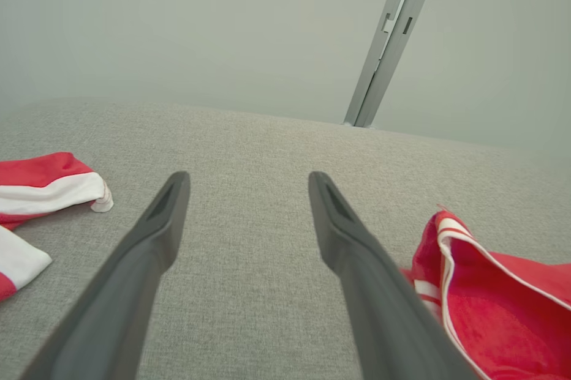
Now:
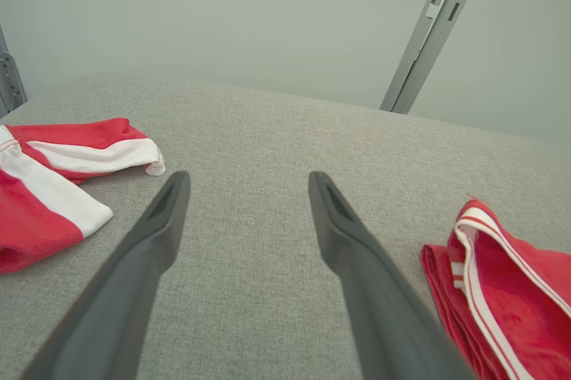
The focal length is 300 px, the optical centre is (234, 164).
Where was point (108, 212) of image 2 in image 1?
[46, 258]
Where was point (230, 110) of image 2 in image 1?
[187, 134]
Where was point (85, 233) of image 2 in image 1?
[18, 285]
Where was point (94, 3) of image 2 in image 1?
[50, 24]
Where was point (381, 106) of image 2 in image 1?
[345, 120]
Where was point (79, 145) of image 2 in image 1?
[16, 185]
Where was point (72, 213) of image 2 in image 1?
[4, 263]
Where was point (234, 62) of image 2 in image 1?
[198, 80]
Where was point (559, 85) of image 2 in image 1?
[510, 91]
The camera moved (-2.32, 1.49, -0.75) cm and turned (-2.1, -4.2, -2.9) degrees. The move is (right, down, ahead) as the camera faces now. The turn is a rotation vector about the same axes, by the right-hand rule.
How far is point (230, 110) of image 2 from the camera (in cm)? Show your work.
Match in image 1: (187, 134)
Lens distortion: small
Without the rotation = (187, 134) rotated by (2.1, 4.2, 2.9) degrees = (211, 121)
Shift in x = 211 − 230 = -19 px
Pixels from centre = 211 − 234 = -23 px
Depth = (focal length × move right − pixels from centre × move ahead) ÷ shift = (300 × (-2.32) − (-23) × (-0.75)) ÷ (-19) = (-696 − 17.25) ÷ (-19) = -713.25 ÷ (-19) = 37.5 cm
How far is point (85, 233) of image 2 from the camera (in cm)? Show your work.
Match in image 1: (18, 285)
Lens distortion: too large to triangulate
Depth ≈ 20.1 cm
